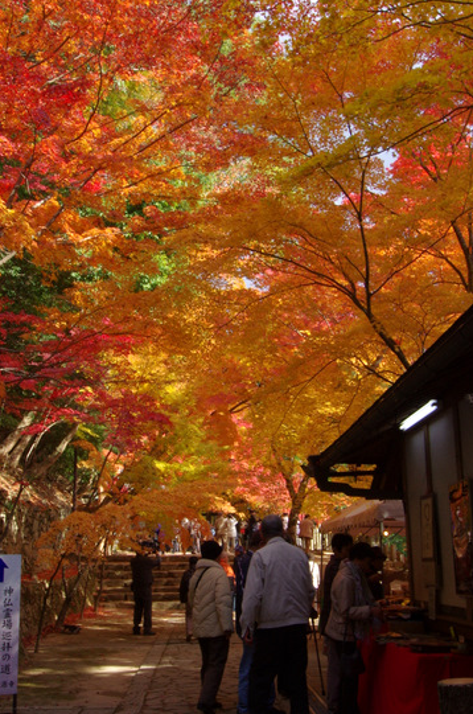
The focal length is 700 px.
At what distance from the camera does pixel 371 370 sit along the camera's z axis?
409 inches

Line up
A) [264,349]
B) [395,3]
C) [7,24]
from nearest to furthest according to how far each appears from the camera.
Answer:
1. [395,3]
2. [7,24]
3. [264,349]

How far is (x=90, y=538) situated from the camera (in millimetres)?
13148

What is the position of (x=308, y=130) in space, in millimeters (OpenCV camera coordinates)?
(932, -2936, 9139)

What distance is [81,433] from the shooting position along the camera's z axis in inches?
738

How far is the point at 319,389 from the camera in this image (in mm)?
11864

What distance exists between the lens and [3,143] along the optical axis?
9.27m

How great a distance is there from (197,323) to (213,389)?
4.24 meters

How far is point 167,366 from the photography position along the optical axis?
50.9 feet

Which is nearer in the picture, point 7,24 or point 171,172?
point 7,24

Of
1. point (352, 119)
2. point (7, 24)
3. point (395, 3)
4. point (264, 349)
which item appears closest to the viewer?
point (395, 3)

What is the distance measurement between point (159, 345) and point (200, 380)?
2.42m

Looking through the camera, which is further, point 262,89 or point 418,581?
point 262,89

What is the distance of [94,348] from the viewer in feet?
38.1

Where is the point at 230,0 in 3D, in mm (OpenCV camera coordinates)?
(-55, -3197, 6335)

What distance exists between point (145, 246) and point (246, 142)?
3.28 metres

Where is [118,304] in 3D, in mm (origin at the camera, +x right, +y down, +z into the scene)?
(-1996, -880, 11777)

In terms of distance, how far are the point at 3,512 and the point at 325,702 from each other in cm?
902

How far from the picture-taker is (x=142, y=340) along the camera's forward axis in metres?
12.3

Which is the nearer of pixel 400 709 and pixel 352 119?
pixel 400 709

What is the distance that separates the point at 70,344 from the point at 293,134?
16.1 feet

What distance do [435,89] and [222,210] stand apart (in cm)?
527

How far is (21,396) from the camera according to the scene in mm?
16284
